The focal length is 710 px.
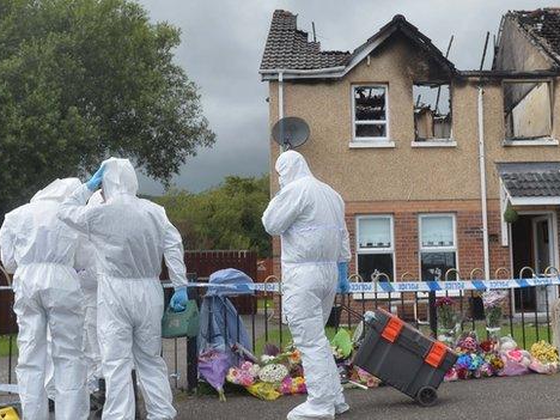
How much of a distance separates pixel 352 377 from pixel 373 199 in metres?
8.47

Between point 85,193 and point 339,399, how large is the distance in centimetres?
260

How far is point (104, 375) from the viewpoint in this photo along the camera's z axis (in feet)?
17.4

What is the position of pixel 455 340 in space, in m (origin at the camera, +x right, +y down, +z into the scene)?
(1.84, 1.37, 7.44)

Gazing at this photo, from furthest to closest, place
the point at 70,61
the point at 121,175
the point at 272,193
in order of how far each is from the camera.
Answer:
the point at 70,61 > the point at 272,193 > the point at 121,175

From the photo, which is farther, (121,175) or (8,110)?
(8,110)

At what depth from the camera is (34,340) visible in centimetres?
539

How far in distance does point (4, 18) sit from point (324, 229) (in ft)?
48.7

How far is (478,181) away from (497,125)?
135cm

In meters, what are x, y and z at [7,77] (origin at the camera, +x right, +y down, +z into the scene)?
(-6.35, -3.10, 16.89)

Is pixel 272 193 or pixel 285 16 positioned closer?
pixel 272 193

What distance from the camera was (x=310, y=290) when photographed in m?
5.67

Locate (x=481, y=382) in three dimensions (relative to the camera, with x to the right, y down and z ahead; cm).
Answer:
(198, 170, 695)

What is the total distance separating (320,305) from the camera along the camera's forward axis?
18.9ft

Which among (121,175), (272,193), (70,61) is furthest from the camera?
(70,61)

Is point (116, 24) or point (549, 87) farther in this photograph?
point (116, 24)

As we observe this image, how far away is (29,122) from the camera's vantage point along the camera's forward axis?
16399 millimetres

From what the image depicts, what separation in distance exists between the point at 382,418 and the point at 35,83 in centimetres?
1400

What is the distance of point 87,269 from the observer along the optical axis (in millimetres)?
6207

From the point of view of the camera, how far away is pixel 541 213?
15.3 meters

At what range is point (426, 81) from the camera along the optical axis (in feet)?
50.5

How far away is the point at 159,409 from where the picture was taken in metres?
5.34

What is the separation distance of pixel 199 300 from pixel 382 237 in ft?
29.3
